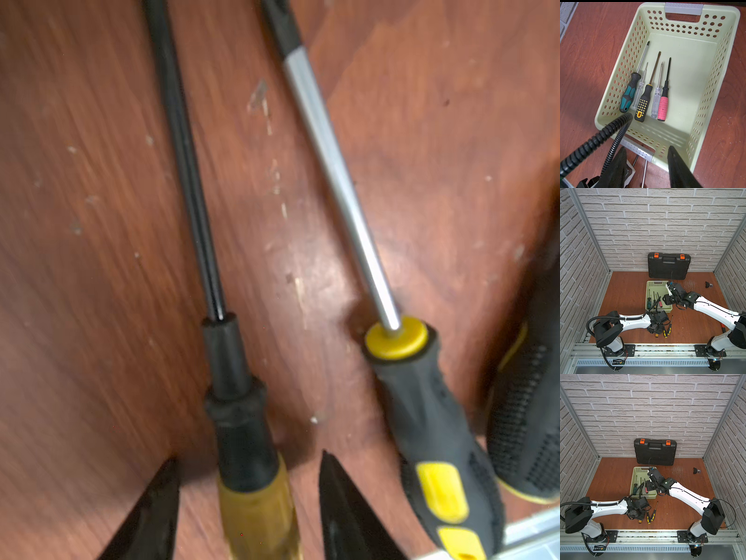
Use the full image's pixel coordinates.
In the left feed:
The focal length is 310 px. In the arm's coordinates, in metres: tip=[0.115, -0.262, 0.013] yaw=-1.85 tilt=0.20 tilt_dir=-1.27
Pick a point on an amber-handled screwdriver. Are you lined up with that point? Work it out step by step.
Amber-handled screwdriver: at (255, 514)
Where the gripper would land: (255, 461)
Gap right in the picture ≈ -0.003 m
Gap up in the picture ≈ 0.000 m
Picture right, in the arm's axes = (cos(yaw), sin(yaw)) = (cos(-1.85), sin(-1.85)) = (-0.276, -0.961)
Picture up, in the arm's axes = (-sin(yaw), cos(yaw)) = (0.961, -0.276)
Move = gap right * picture right + gap up * picture up = -0.003 * (-0.276, -0.961) + 0.000 * (0.961, -0.276) = (0.001, 0.003) m
New position = tip + move = (0.115, -0.262) + (0.001, 0.003) = (0.116, -0.259) m
Length of the move = sqrt(0.001^2 + 0.003^2) = 0.003 m
Lined up (within 0.02 m)? 0.003 < 0.02, so yes
